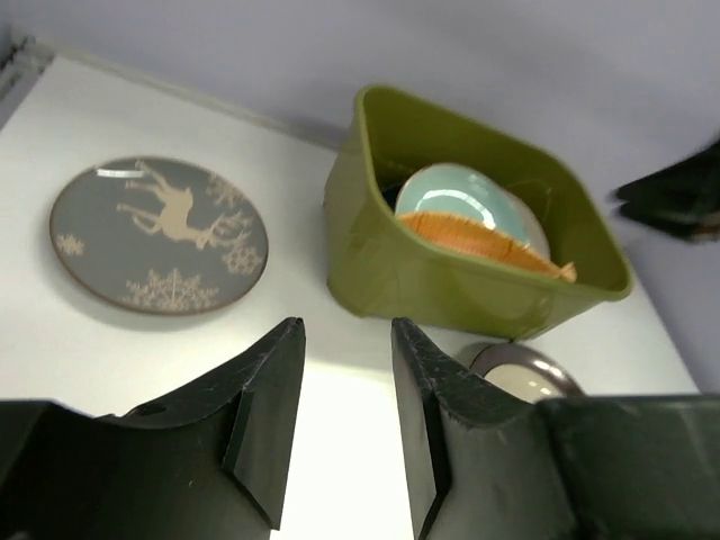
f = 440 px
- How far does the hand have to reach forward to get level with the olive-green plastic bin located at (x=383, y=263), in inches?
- The forward offset of the olive-green plastic bin located at (x=383, y=263) from the gripper's fingertips along the tool axis is 8.2 in.
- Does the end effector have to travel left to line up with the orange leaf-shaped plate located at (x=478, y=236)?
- no
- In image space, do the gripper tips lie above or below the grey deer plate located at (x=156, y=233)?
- The gripper tips appear below the grey deer plate located at (x=156, y=233) in the image.
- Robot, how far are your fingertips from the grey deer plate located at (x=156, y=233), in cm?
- The grey deer plate located at (x=156, y=233) lies roughly 39.2 cm from the fingertips.
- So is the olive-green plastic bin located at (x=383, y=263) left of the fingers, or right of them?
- The olive-green plastic bin located at (x=383, y=263) is positioned to the gripper's right.
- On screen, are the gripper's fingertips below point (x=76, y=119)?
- Yes.
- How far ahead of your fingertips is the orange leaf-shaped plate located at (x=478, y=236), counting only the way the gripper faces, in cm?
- Only counting the approach direction, the orange leaf-shaped plate located at (x=478, y=236) is forward of the fingertip plane by 29.6 cm.
